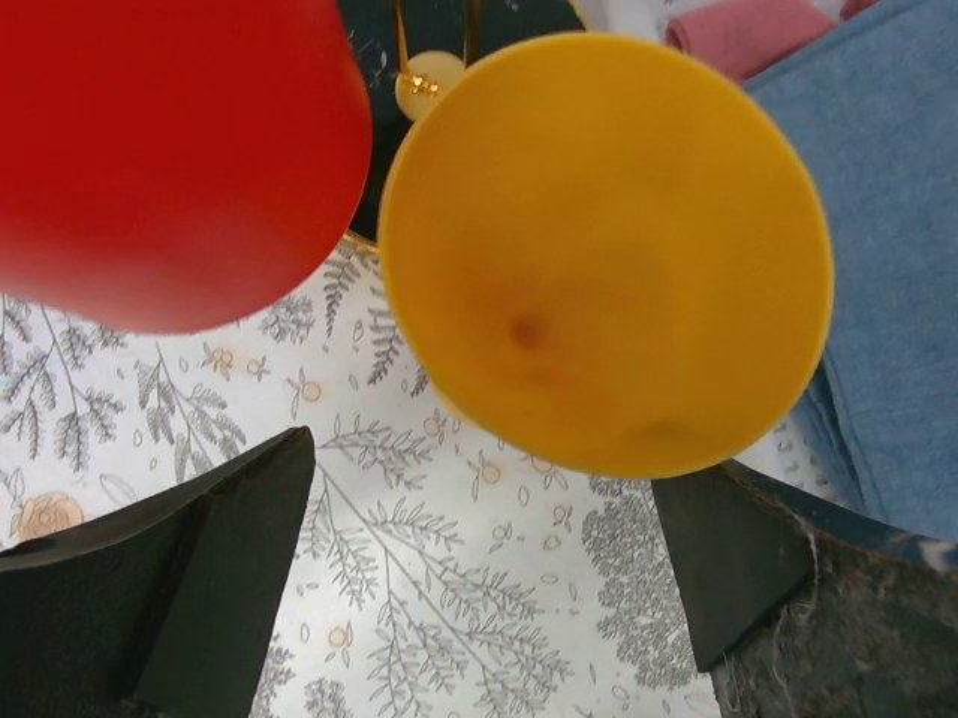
I need to line up with the yellow bowl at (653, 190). How far sideways? Measure in inches. Close to 1.5 in right.
Is the yellow bowl still farther away than 2 in along the line the tool tip is pointing? True or false? False.
